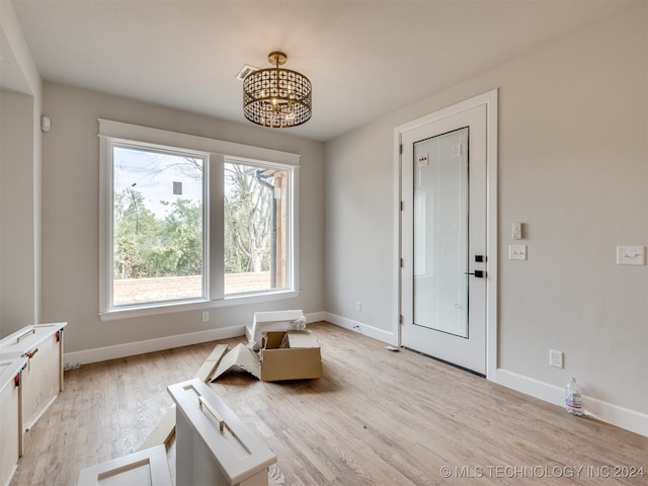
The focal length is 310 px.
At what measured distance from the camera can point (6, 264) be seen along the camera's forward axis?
2.46m

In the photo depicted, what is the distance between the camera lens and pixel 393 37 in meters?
2.33

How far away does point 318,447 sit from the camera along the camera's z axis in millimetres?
1908

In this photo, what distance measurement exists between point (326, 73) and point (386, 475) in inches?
118

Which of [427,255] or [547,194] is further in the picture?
[427,255]

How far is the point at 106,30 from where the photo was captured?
225 centimetres

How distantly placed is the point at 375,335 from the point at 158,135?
11.4 ft

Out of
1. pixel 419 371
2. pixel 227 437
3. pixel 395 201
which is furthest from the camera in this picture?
pixel 395 201

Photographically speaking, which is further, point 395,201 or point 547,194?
point 395,201

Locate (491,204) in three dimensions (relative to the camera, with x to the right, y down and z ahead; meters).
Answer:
(1.48, -0.34, 2.77)

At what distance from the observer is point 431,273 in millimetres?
3342

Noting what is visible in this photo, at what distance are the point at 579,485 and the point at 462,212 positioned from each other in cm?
211

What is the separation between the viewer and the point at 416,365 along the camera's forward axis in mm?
3139

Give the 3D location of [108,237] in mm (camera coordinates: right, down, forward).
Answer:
(-2224, -58, 3246)

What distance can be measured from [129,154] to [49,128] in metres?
0.67

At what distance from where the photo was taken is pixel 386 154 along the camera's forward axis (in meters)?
3.79

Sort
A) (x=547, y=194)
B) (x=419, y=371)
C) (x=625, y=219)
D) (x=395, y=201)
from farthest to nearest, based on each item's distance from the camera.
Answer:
(x=395, y=201) → (x=419, y=371) → (x=547, y=194) → (x=625, y=219)

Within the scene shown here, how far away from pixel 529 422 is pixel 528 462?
0.45 m

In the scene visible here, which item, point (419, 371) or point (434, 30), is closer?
point (434, 30)

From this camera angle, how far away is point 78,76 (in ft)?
9.37

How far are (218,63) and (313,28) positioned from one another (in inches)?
36.4

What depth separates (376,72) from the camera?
2.81 metres

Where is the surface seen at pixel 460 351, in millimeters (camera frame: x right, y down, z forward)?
(1321, 1056, 3047)
